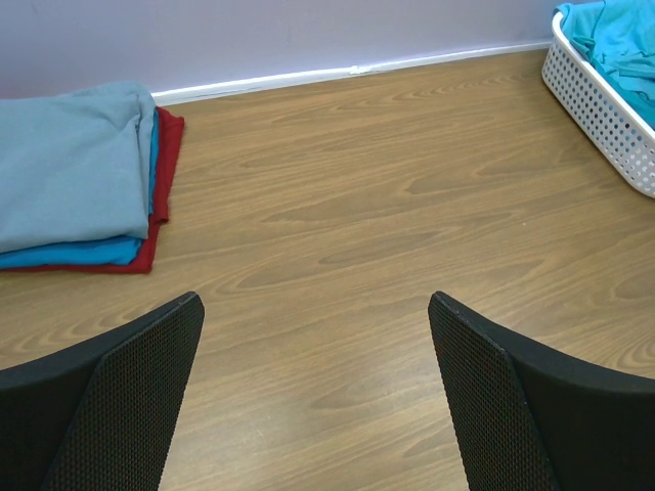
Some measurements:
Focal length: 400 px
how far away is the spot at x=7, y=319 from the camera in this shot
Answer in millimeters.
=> The spot at x=7, y=319 sits about 403 millimeters away.
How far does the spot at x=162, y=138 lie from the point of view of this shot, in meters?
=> Close to 0.52 meters.
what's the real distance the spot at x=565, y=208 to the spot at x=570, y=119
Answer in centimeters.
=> approx 19 centimeters
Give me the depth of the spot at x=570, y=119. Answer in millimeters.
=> 619 millimeters, roughly.
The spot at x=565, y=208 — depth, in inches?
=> Around 21 inches.
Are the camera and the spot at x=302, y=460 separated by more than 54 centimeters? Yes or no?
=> no
